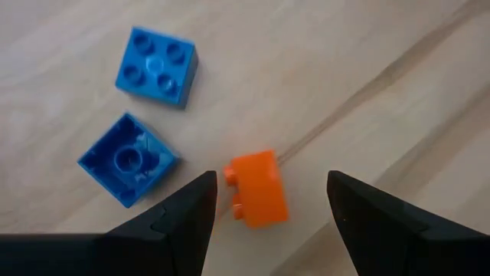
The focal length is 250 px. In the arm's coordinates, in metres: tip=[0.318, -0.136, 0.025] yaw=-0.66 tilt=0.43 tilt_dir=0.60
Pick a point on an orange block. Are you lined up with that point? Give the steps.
Orange block: at (257, 198)
Spot straight below the gripper: (264, 180)
Offset right in the picture ≈ -0.003 m
Offset up in the picture ≈ -0.009 m
Picture right, in the arm's axes = (cos(yaw), sin(yaw)) = (cos(-0.66), sin(-0.66)) = (0.790, -0.613)
Picture up, in the arm's axes = (-sin(yaw), cos(yaw)) = (0.613, 0.790)
Move = offset right × picture right + offset up × picture up = -0.003 × (0.790, -0.613) + (-0.009) × (0.613, 0.790) = (-0.008, -0.005) m
New position = tip + move = (0.318, -0.136) + (-0.008, -0.005) = (0.310, -0.141) m
Distance to move = √((-0.008)² + (-0.005)²) = 0.009 m
Lined up (within 0.02 m)? 0.009 < 0.02, so yes
